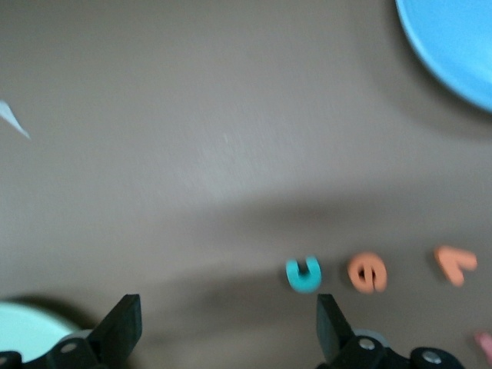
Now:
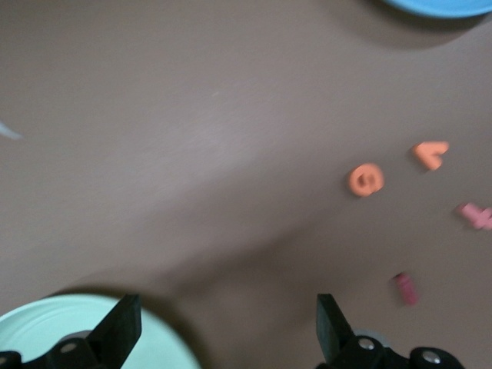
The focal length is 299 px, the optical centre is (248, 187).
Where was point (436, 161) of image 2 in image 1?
[458, 276]
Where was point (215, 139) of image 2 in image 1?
[213, 184]
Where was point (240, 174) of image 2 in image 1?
[229, 228]
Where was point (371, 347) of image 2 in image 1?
on the gripper
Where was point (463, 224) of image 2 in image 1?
[476, 356]
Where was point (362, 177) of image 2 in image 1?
[364, 268]
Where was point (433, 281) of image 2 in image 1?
out of view
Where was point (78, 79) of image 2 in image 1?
[95, 90]
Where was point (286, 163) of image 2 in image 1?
[282, 229]
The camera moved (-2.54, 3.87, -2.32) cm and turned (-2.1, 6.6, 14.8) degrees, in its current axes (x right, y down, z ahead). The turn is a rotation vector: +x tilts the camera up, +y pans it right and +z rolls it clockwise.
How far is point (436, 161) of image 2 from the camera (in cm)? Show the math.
Same point in image 1: (458, 276)
Lens distortion: small
With the camera's turn undone = (458, 276) rotated by (2.1, -6.6, -14.8) degrees = (422, 211)
Parallax in y = 211 - 161 = 50 px
Pixels from centre = 211 - 187 = 24 px
Depth = (focal length · move down - pixels from centre · move ahead) / parallax = (299 · 3.87 - 24 · (-2.32)) / 50 = (1157.13 - (-55.68)) / 50 = 1212.81 / 50 = 24.3 cm
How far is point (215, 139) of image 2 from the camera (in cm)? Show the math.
Same point in image 1: (213, 184)
Lens distortion: small
With the camera's turn undone = (213, 184) rotated by (2.1, -6.6, -14.8) degrees = (177, 187)
Parallax in y = 187 - 139 = 48 px
Pixels from centre = 187 - 187 = 0 px
Depth = (focal length · move down - pixels from centre · move ahead) / parallax = (299 · 3.87 - 0 · (-2.32)) / 48 = (1157.13 - 0) / 48 = 1157.13 / 48 = 24.1 cm
